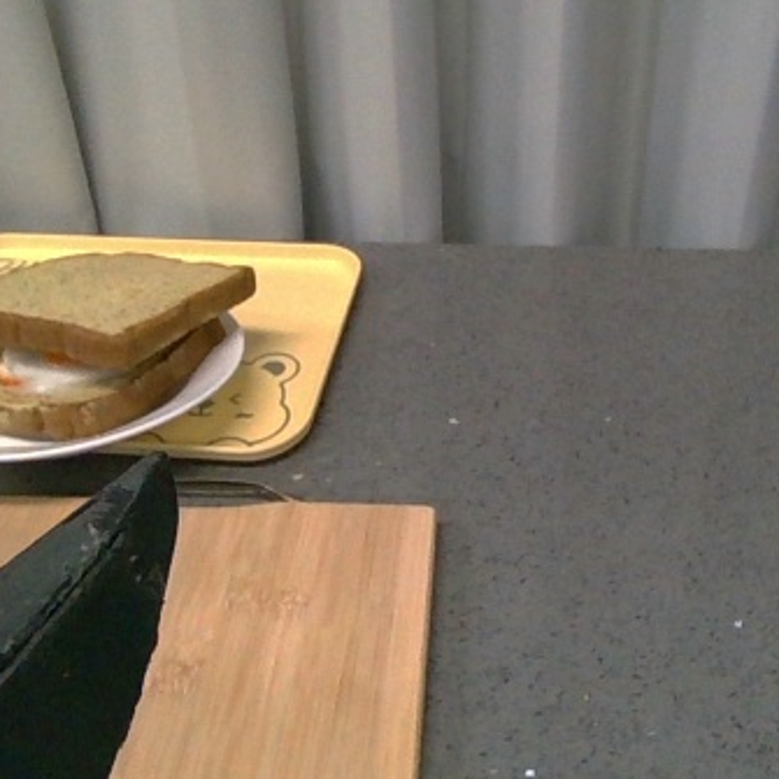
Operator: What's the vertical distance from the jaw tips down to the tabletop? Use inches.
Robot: 11.0
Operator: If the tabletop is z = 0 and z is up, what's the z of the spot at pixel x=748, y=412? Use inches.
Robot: 0.0
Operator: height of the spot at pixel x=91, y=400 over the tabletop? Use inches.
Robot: 2.3
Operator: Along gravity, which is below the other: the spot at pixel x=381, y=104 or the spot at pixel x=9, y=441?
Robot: spot at pixel x=9, y=441
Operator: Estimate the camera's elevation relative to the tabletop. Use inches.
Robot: 13.7
